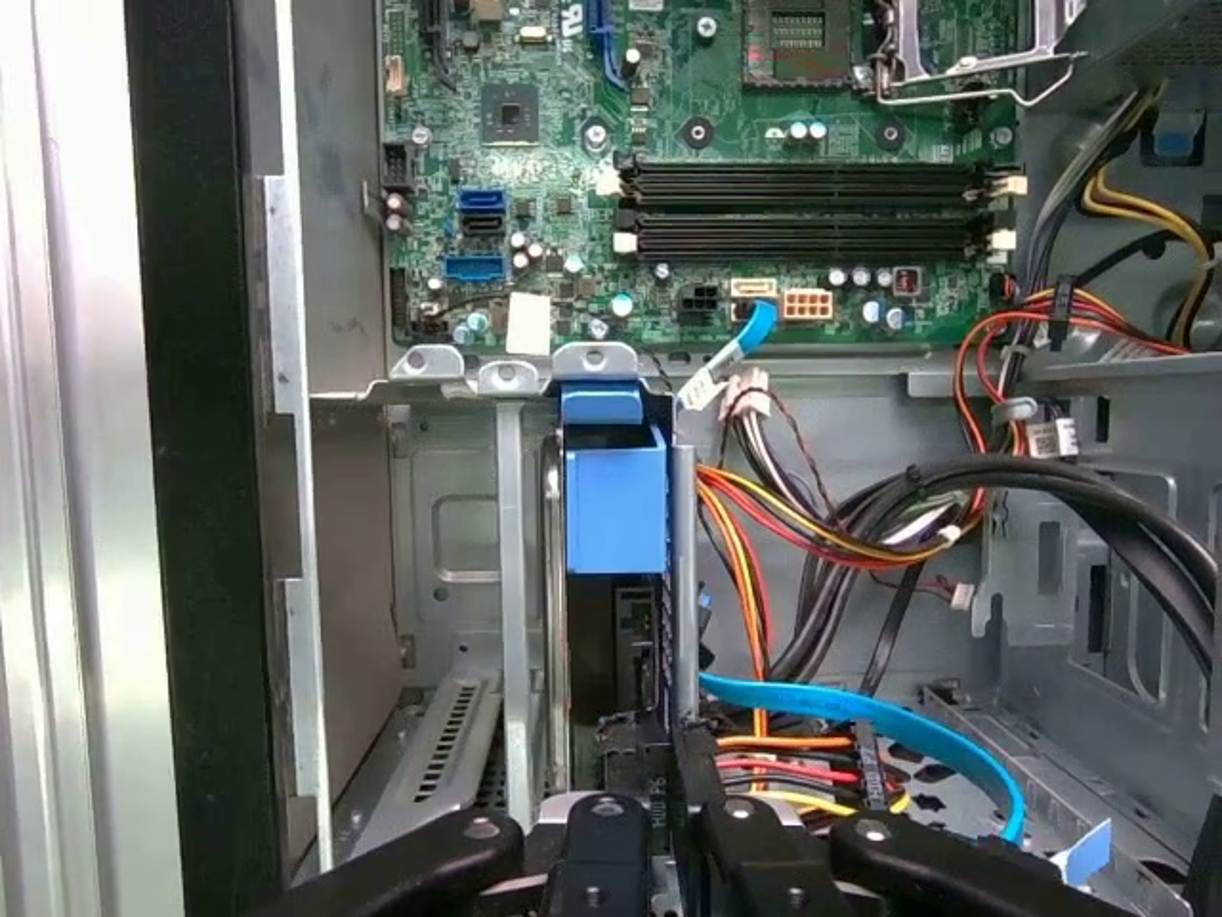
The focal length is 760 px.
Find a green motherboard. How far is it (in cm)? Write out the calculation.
Pixel: (541, 115)
Endpoints: (382, 176), (980, 176)
Size in pixels = 980 - 382 = 598 px
Real size ~ 22.5 cm
Depth = focal length * real size / size in pixels = 760 * 22.5 / 598 = 28.6 cm
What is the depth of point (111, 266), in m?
0.302
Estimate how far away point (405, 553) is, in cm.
31.0
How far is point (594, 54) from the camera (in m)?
0.284
